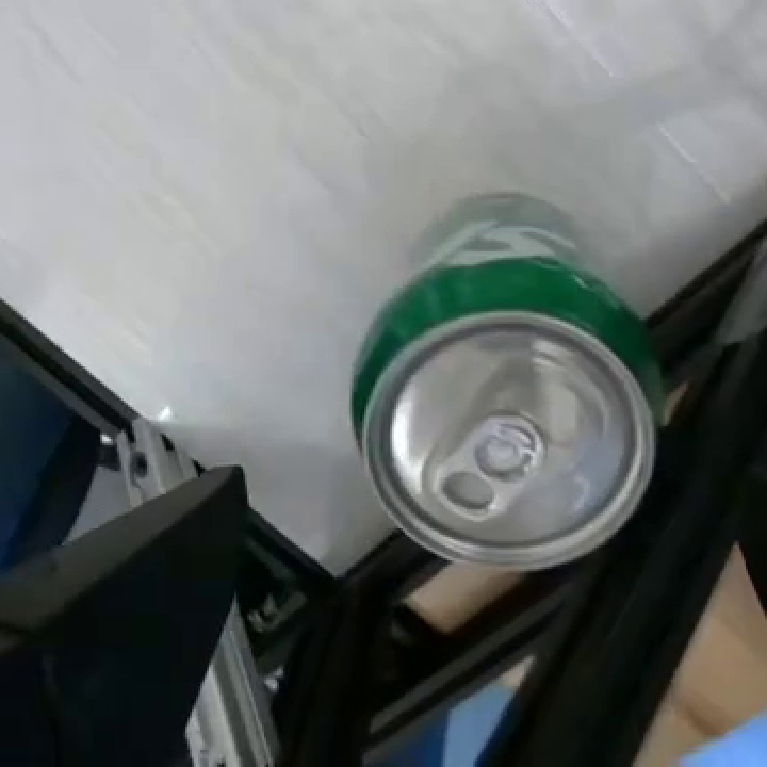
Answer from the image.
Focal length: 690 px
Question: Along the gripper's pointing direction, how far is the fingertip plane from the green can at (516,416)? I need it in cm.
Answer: Around 2.2 cm.

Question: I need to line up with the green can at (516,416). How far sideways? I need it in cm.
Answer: Right: 0.5 cm.

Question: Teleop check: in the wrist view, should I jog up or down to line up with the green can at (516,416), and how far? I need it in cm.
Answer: Up: 0.5 cm.

